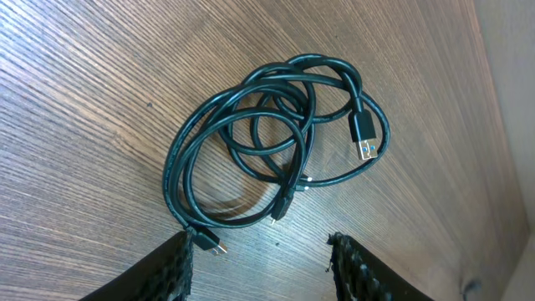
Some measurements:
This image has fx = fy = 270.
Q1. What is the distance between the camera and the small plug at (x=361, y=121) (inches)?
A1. 6.8

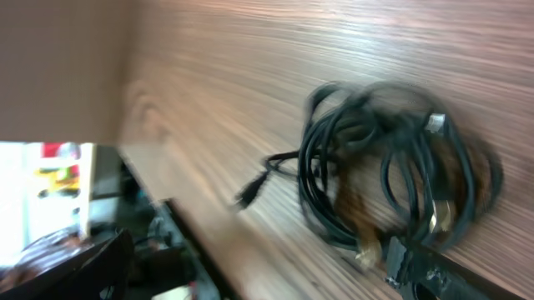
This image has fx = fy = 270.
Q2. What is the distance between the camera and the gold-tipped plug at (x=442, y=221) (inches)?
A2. 7.1

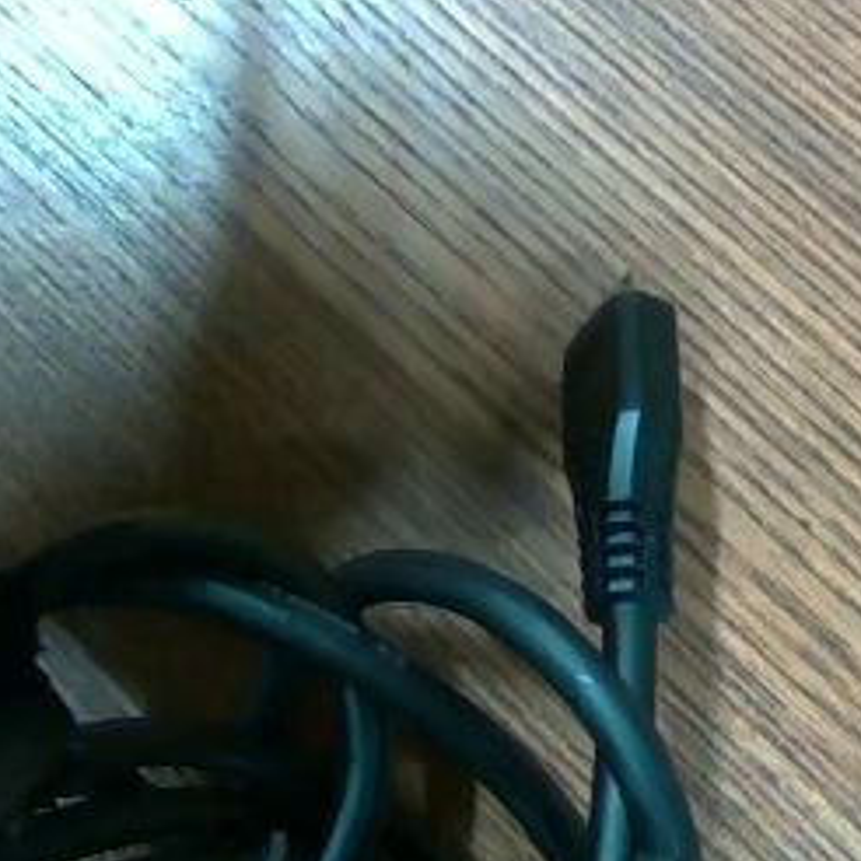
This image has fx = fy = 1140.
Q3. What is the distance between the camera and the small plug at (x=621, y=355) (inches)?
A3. 4.9

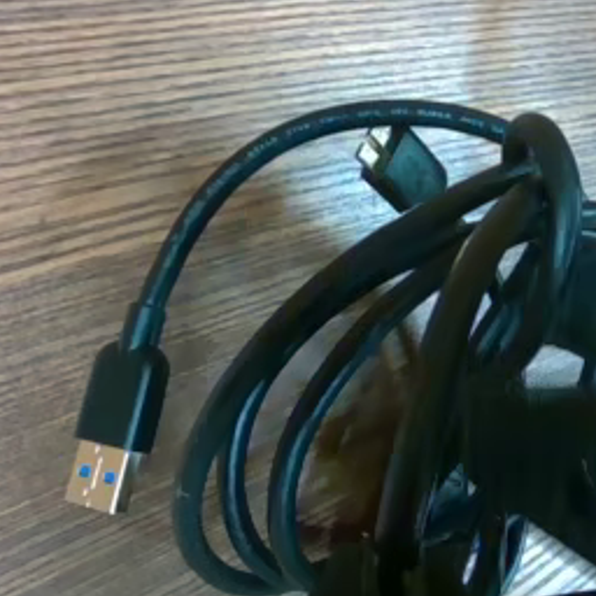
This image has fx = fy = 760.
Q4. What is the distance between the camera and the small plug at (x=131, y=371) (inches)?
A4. 6.1

